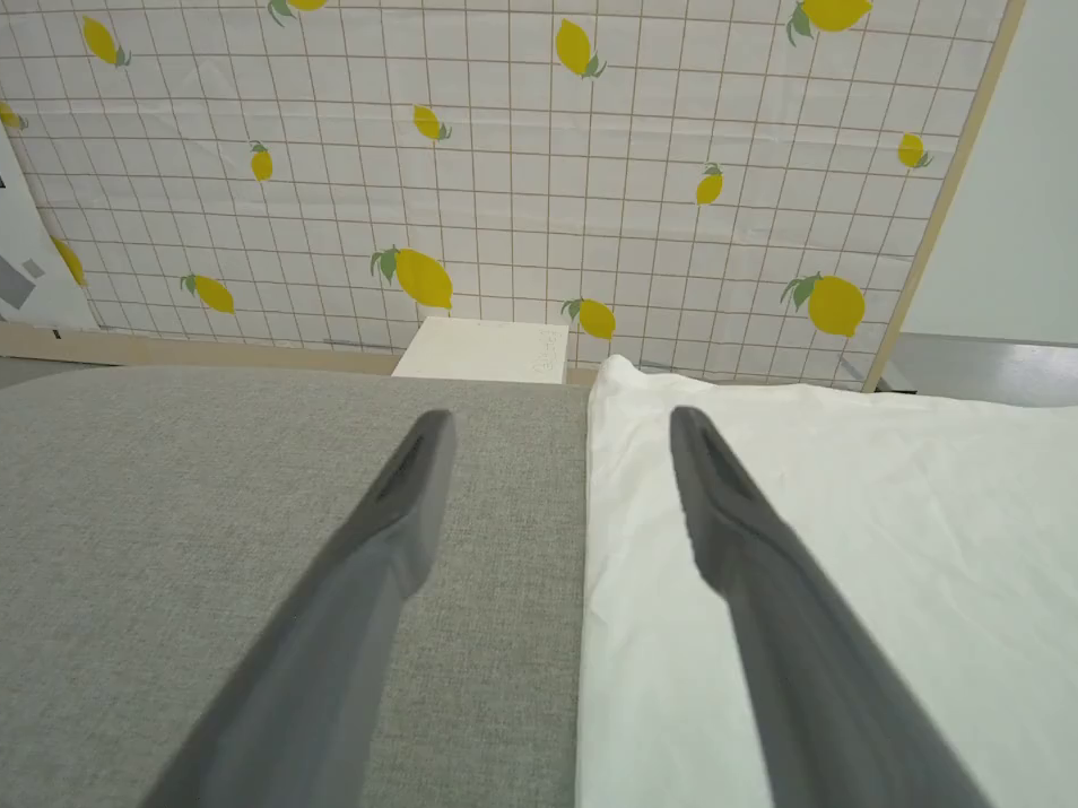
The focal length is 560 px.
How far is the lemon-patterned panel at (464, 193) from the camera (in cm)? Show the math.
Actual size: about 127.8 cm
Edges: (34, 193), (939, 193)
Size in the image = 939 - 34 = 905 px
Depth = focal length * actual size / size in the image = 560 * 127.8 / 905 = 79.1 cm
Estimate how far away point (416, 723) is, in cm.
16.5
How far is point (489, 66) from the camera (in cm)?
66.3
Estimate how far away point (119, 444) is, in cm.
28.6
